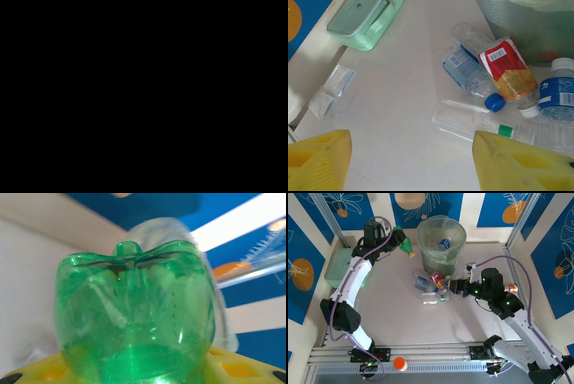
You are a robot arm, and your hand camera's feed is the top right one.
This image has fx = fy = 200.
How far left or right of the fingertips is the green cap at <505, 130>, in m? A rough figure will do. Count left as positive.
-0.15
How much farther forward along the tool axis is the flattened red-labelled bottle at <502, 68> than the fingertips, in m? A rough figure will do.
0.21
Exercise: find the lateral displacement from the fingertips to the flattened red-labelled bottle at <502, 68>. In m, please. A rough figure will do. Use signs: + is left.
-0.14
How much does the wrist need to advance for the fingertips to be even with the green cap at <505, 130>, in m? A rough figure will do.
0.16
